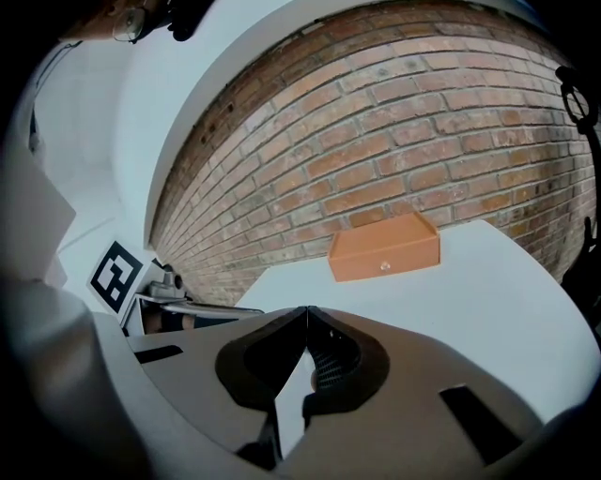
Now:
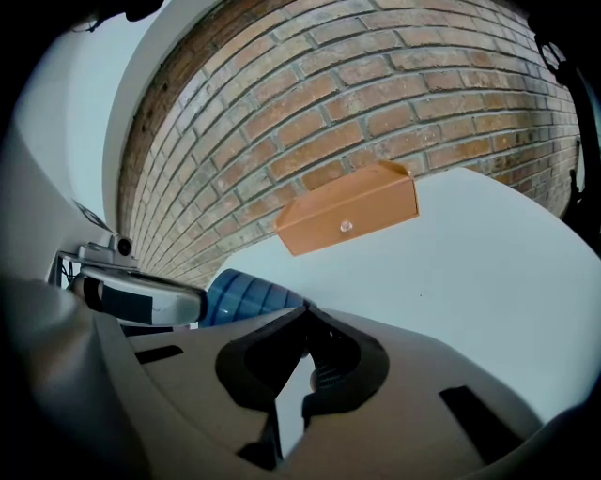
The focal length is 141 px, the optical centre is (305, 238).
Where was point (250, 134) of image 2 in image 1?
[311, 173]
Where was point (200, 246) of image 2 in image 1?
[241, 254]
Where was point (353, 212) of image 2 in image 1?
[391, 256]
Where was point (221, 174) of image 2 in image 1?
[278, 200]
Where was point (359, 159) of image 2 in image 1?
[398, 208]
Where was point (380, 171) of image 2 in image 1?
[414, 222]
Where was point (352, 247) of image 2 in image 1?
[386, 282]
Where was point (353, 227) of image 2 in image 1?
[390, 267]
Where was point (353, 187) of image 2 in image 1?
[393, 235]
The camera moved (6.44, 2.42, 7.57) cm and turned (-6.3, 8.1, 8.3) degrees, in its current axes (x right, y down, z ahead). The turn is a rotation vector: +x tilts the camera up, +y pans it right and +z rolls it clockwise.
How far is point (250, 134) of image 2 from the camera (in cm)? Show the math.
Match in image 1: (311, 173)
Lens distortion: too large to triangulate
Depth ≈ 27.8 cm
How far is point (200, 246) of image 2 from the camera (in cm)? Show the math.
Match in image 1: (241, 254)
Lens distortion: too large to triangulate
Depth ≈ 54.2 cm
